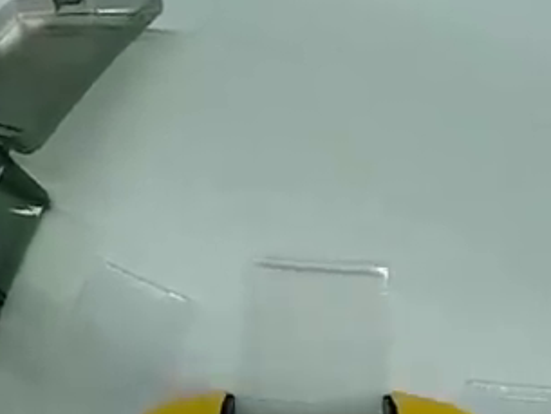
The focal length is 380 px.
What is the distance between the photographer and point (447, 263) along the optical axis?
0.444 feet

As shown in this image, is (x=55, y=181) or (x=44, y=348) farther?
(x=55, y=181)

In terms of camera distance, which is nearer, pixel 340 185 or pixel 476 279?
pixel 476 279

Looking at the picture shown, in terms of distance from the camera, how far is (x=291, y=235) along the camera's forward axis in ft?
0.478

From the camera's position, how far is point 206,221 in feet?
0.497

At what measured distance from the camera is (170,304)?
138mm

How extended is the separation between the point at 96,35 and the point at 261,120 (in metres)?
0.122

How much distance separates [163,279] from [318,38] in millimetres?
146

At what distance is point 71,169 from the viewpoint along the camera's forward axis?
0.563ft

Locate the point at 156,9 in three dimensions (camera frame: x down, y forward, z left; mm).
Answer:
(-108, 182, 66)

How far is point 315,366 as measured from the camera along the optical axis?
0.407 feet

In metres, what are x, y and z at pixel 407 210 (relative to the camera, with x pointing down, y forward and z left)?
(0.001, 0.146, -0.053)

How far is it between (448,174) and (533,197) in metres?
0.043

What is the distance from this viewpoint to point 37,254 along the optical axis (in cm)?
15.3

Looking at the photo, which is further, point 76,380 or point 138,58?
point 138,58

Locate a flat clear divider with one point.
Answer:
(313, 329)

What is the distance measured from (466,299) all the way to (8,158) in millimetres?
190

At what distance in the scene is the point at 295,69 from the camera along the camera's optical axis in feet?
0.602
